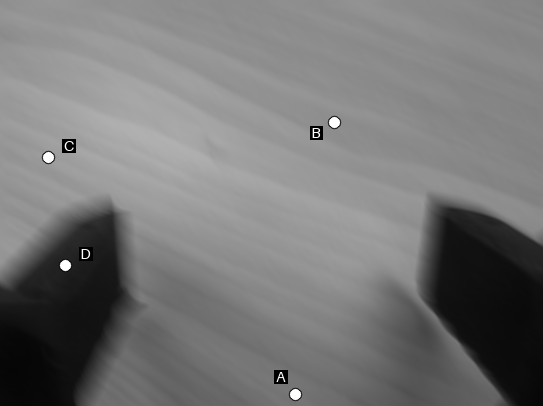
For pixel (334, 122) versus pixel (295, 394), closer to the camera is pixel (295, 394).
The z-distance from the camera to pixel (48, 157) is 5.3 inches.
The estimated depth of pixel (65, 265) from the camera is 2.6 inches.
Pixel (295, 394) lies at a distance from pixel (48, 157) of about 4.0 inches.
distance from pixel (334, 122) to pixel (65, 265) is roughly 4.0 inches
